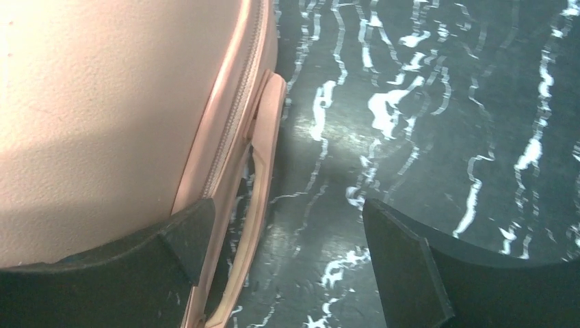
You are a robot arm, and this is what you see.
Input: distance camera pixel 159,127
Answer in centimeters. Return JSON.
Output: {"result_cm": 11.6}
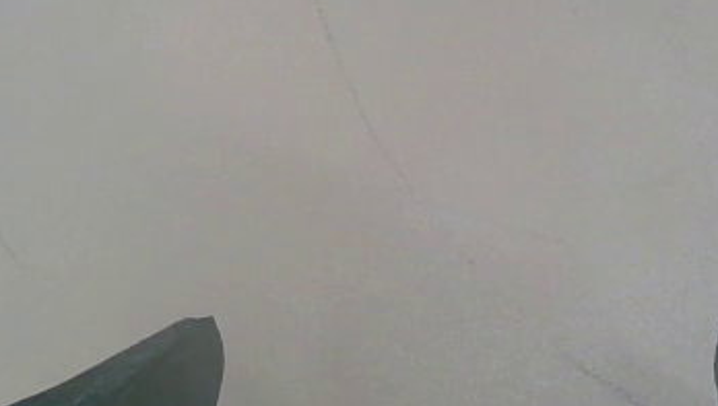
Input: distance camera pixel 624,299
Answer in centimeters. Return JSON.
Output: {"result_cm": 19.2}
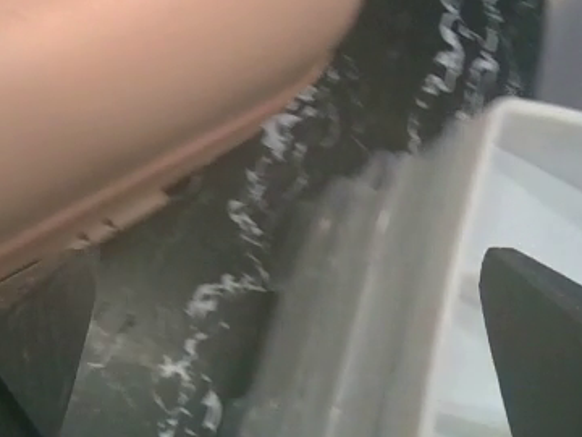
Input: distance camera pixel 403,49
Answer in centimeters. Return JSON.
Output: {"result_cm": 63.1}
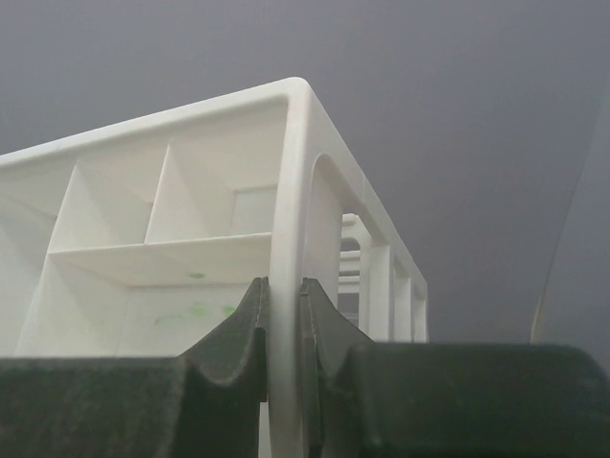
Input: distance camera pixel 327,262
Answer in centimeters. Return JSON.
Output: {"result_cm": 17.2}
